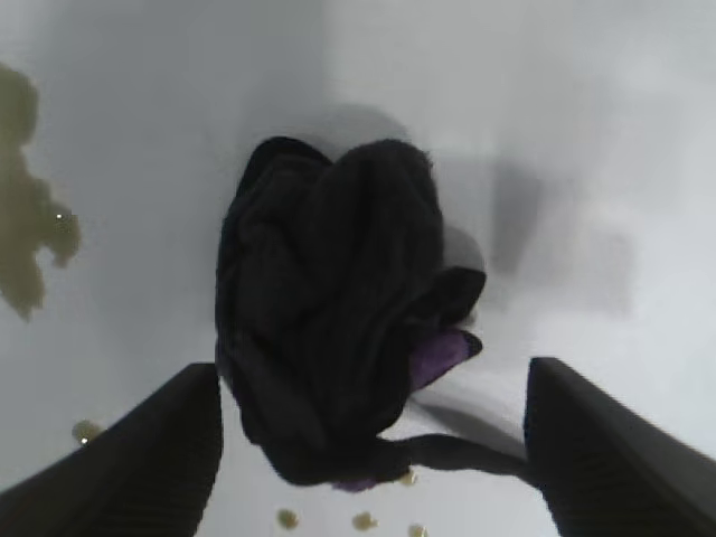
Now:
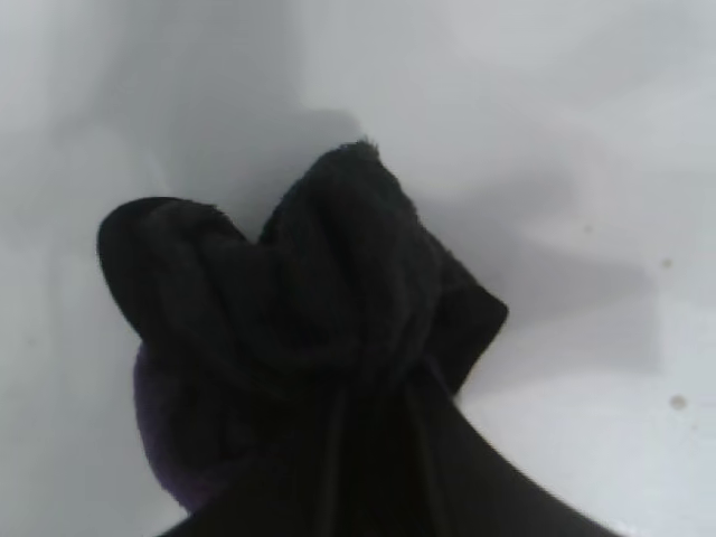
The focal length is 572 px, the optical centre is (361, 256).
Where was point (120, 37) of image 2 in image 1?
out of view
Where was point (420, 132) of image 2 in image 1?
out of view
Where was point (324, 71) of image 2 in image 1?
out of view
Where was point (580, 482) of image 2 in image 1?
out of view
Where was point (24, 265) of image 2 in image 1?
out of view
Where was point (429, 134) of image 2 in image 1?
out of view
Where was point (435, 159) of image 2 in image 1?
out of view
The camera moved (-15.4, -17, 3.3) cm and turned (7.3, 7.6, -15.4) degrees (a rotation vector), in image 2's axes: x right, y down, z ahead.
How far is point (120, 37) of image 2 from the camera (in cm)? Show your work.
In image 1: out of view, so can't triangulate
Depth: about 15.4 cm
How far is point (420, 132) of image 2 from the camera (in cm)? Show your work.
In image 1: out of view, so can't triangulate
Depth: about 15.1 cm
